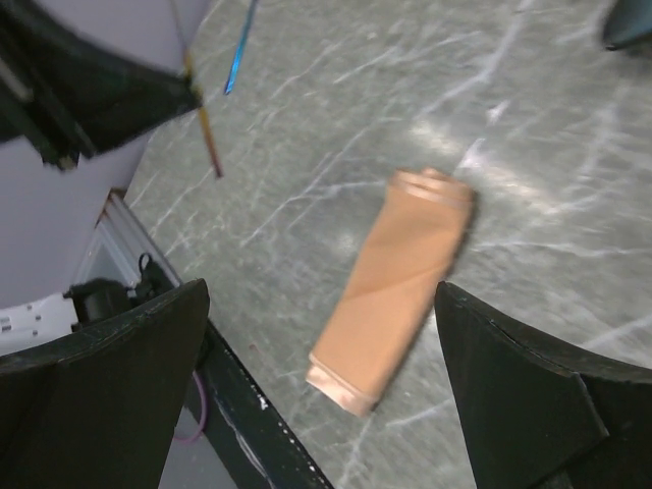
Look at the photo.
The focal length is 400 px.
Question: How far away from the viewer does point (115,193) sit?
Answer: 75.0 centimeters.

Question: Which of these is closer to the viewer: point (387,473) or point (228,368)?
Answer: Point (387,473).

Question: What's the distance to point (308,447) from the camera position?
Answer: 46.4 centimeters.

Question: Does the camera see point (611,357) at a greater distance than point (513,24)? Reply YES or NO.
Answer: NO.

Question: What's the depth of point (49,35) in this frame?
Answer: 22.4 centimeters.

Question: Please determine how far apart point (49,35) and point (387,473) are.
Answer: 45.3 centimeters.

